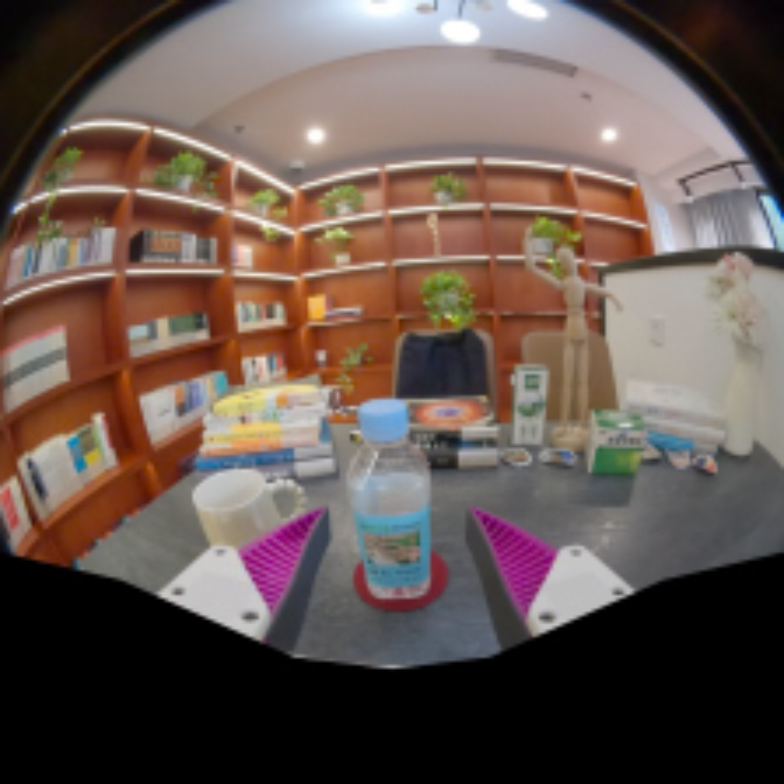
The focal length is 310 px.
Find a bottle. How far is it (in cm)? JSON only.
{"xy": [393, 498], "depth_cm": 18.2}
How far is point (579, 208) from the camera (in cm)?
171.8
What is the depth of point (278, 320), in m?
2.311
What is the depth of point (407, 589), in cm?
20.5
